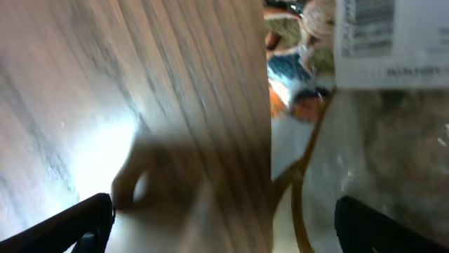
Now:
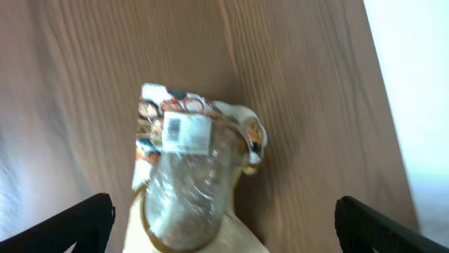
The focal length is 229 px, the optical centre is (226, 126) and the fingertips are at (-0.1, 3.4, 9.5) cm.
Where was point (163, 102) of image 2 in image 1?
out of view
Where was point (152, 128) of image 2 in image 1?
[303, 32]
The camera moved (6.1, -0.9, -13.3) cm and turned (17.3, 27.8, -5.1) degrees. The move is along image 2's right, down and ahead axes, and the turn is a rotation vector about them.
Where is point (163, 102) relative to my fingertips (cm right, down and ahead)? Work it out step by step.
Same point in image 1: out of view, so can't triangulate
Estimated depth: about 24.3 cm
Right of the camera = (x - centre x) * depth / focal length = (163 - 226) * 24.3 / 229 = -6.7 cm
Down from the camera = (y - centre y) * depth / focal length = (102 - 126) * 24.3 / 229 = -2.5 cm
From the fingertips = (right, down, depth) - fingertips = (-6.7, -2.5, 24.3) - (-0.1, 3.4, 9.5) = (-6.6, -5.9, 14.8) cm
Would the fingertips close on that exact spot? no
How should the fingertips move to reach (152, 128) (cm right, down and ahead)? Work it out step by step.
Same point in image 1: (303, 32)
Lens distortion: small
Corrected for the turn = (303, 32) rotated by (-17.3, -27.8, 5.1) degrees = (191, 111)
Disparity in x = 191 - 152 = 39 px
Pixels from centre = 191 - 226 = -35 px
Depth = (focal length * move right - pixels from centre * move ahead) / disparity = (229 * 6.1 - (-35) * (-13.3)) / 39 = (1396.9 - 465.5) / 39 = 931.4 / 39 = 23.9 cm
Right of the camera = (x - centre x) * depth / focal length = (152 - 226) * 23.9 / 229 = -7.7 cm
Down from the camera = (y - centre y) * depth / focal length = (128 - 126) * 23.9 / 229 = 0.2 cm
From the fingertips = (right, down, depth) - fingertips = (-7.7, 0.2, 23.9) - (-0.1, 3.4, 9.5) = (-7.6, -3.2, 14.4) cm
Would the fingertips close on that exact spot? no
